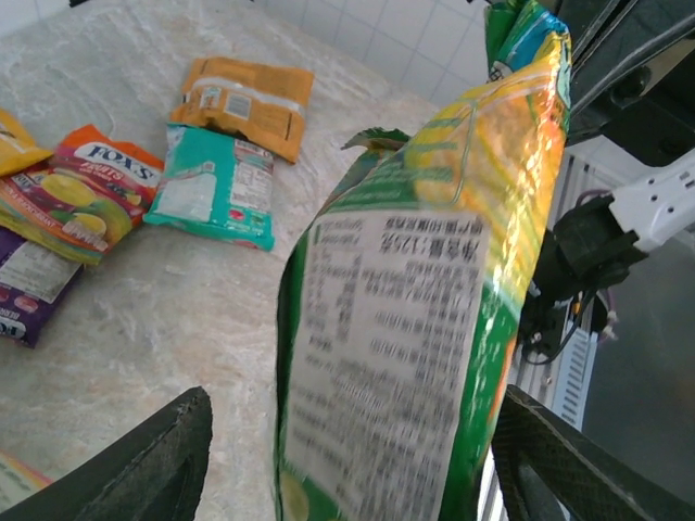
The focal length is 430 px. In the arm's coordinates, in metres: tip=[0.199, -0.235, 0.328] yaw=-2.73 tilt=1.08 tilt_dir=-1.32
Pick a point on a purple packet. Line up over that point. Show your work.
Purple packet: pixel (27, 288)
Going straight down, the gripper lands at: (352, 409)
Offset right in the picture: about -0.211 m
Offset up in the picture: about 0.161 m
Picture right, in the arm's axes = (cos(yaw), sin(yaw)) = (cos(-2.73), sin(-2.73)) = (-0.916, -0.400)
Picture up, in the arm's axes = (-sin(yaw), cos(yaw)) = (0.400, -0.916)
Move = offset right * picture right + offset up * picture up = -0.211 * (-0.916, -0.400) + 0.161 * (0.400, -0.916) = (0.258, -0.063) m
New position = tip + move = (0.199, -0.235) + (0.258, -0.063) = (0.457, -0.298) m
Distance to move = sqrt(0.258^2 + (-0.063)^2) = 0.266 m
Already lined up (within 0.02 m)? 0.266 >= 0.02, so no
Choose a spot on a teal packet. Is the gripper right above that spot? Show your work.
Teal packet: pixel (212, 185)
Going straight down, the gripper lands at: (352, 409)
Offset right in the picture: about -0.076 m
Offset up in the picture: about 0.303 m
Picture right, in the arm's axes = (cos(yaw), sin(yaw)) = (cos(-2.73), sin(-2.73)) = (-0.916, -0.400)
Picture up, in the arm's axes = (-sin(yaw), cos(yaw)) = (0.400, -0.916)
Move = offset right * picture right + offset up * picture up = -0.076 * (-0.916, -0.400) + 0.303 * (0.400, -0.916) = (0.191, -0.247) m
New position = tip + move = (0.199, -0.235) + (0.191, -0.247) = (0.390, -0.482) m
Distance to move = sqrt(0.191^2 + (-0.247)^2) = 0.312 m
Lined up (within 0.02 m)? 0.312 >= 0.02, so no
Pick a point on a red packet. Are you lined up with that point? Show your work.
Red packet: pixel (92, 185)
Going straight down, the gripper lands at: (352, 409)
Offset right in the picture: about -0.189 m
Offset up in the picture: about 0.276 m
Picture right, in the arm's axes = (cos(yaw), sin(yaw)) = (cos(-2.73), sin(-2.73)) = (-0.916, -0.400)
Picture up, in the arm's axes = (-sin(yaw), cos(yaw)) = (0.400, -0.916)
Move = offset right * picture right + offset up * picture up = -0.189 * (-0.916, -0.400) + 0.276 * (0.400, -0.916) = (0.284, -0.177) m
New position = tip + move = (0.199, -0.235) + (0.284, -0.177) = (0.483, -0.412) m
Distance to move = sqrt(0.284^2 + (-0.177)^2) = 0.335 m
Lined up (within 0.02 m)? 0.335 >= 0.02, so no
